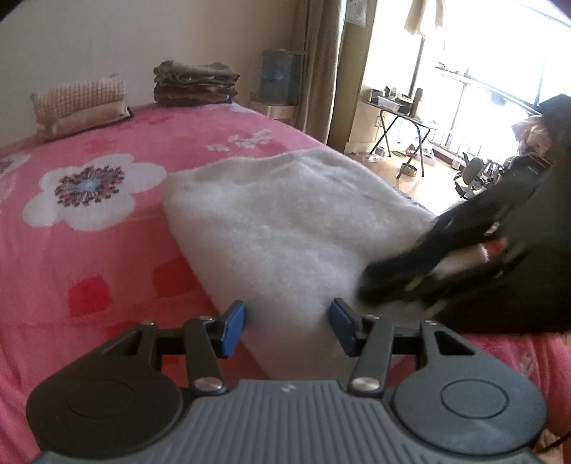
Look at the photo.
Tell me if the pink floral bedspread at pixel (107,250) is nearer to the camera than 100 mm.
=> no
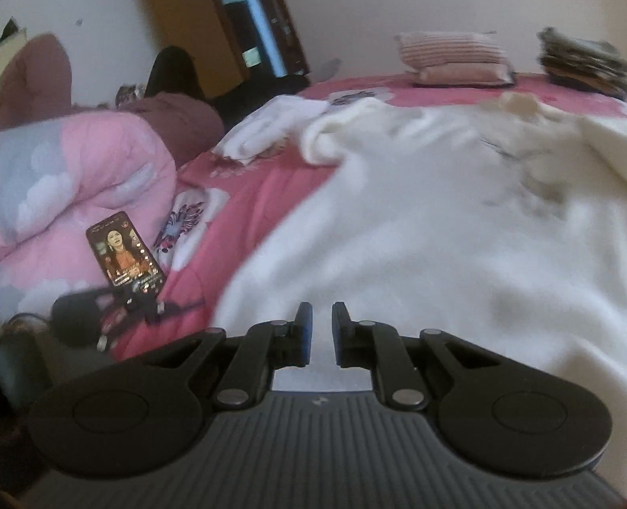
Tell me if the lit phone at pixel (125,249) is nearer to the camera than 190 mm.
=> no
